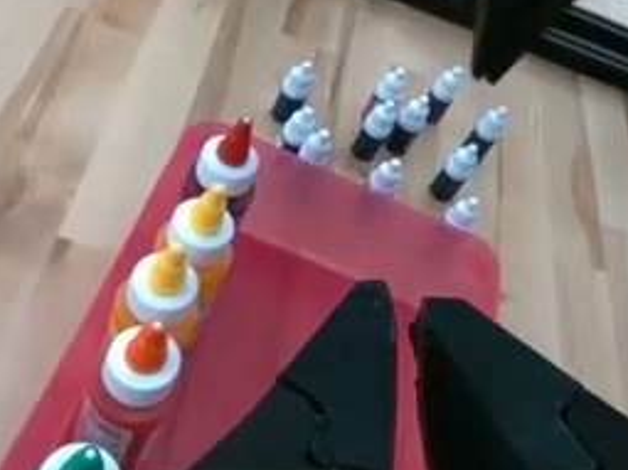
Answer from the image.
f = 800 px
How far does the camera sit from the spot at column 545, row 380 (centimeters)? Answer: 7.6 cm
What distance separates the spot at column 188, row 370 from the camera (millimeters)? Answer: 413 mm
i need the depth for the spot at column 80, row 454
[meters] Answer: 0.262 m
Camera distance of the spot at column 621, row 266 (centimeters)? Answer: 56.9 cm
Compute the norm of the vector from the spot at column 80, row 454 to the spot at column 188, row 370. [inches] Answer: 6.0 in
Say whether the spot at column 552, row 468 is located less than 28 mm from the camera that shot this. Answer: no
